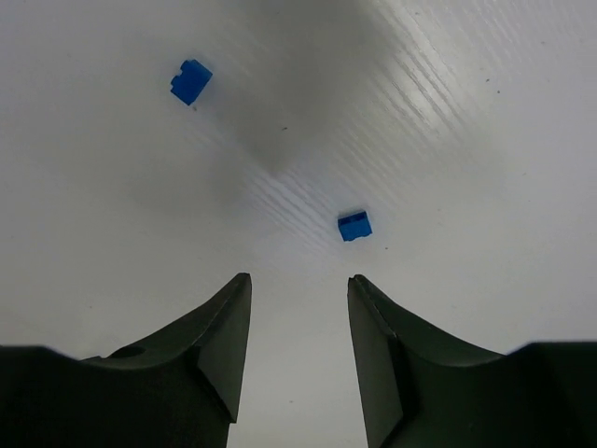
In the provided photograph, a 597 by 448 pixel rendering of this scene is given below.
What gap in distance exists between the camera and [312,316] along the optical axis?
0.234m

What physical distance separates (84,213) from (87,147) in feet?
0.128

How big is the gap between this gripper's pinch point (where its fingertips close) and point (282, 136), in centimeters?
6.9

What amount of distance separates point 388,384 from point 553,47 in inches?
5.97

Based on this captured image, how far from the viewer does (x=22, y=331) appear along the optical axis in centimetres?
25.0

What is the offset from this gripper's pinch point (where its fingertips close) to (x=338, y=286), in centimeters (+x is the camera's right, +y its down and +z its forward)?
(2.2, 1.3, 7.1)

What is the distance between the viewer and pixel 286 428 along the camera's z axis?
306mm

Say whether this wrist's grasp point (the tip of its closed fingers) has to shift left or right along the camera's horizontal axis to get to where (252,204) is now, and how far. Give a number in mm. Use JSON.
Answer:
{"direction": "left", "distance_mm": 25}

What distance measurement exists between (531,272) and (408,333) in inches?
6.45

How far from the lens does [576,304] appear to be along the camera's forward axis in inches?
8.75

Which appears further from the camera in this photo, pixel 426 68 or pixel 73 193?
pixel 73 193

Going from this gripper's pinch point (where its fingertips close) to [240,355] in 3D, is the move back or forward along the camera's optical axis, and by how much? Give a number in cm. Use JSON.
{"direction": "back", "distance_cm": 2.9}

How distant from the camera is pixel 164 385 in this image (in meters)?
0.056

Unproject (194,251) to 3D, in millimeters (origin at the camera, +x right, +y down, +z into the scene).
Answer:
(-63, 13, 209)

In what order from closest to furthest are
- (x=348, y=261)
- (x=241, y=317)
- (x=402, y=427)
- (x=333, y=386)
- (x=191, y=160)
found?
1. (x=402, y=427)
2. (x=241, y=317)
3. (x=191, y=160)
4. (x=348, y=261)
5. (x=333, y=386)

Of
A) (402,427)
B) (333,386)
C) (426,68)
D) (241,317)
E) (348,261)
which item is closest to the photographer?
(402,427)

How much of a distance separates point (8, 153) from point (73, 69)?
0.196 feet

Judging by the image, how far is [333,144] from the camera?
173 millimetres

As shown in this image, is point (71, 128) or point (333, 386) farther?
point (333, 386)

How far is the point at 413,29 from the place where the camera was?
0.478ft

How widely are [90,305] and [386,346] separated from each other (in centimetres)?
22.0

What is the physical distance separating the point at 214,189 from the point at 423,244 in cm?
11.6

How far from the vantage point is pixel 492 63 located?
15.2 cm

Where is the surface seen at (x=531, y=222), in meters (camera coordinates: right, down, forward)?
(0.119, -0.003, 0.192)

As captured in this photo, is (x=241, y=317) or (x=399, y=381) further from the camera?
(x=241, y=317)

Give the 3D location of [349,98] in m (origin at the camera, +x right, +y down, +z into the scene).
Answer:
(0.019, -0.057, 0.161)

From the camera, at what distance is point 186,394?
6.6 cm
